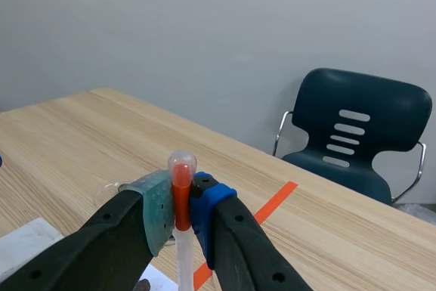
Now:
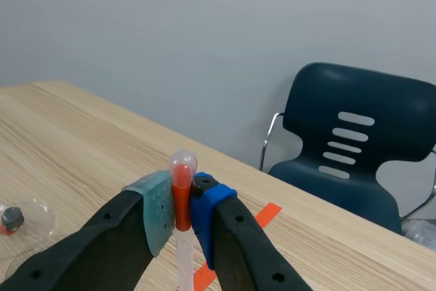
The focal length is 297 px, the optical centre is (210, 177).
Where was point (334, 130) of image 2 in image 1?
[335, 125]
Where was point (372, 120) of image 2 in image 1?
[368, 117]
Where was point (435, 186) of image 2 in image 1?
[420, 171]
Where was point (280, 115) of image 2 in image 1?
[290, 113]
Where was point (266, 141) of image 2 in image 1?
[278, 136]
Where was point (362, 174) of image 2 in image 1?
[360, 163]
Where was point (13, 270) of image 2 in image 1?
hidden
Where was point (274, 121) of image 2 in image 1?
[285, 118]
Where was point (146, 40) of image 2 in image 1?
[176, 50]
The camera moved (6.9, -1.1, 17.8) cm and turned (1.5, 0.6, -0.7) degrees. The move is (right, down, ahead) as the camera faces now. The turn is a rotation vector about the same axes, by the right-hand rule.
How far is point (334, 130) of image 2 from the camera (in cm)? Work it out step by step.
Match in image 1: (335, 125)
Lens distortion: small
With the camera's turn undone = (335, 125) rotated by (-1.5, -0.6, 0.7) degrees = (331, 135)
Parallax in y = 135 − 130 = 5 px, too small to triangulate
Depth ≈ 94.3 cm
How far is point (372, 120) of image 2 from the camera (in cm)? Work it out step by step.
Match in image 1: (368, 117)
Lens distortion: small
With the camera's turn undone = (368, 117) rotated by (-1.5, -0.6, 0.7) degrees = (364, 127)
Parallax in x = 364 − 372 = -8 px, too small to triangulate
Depth ≈ 88.3 cm
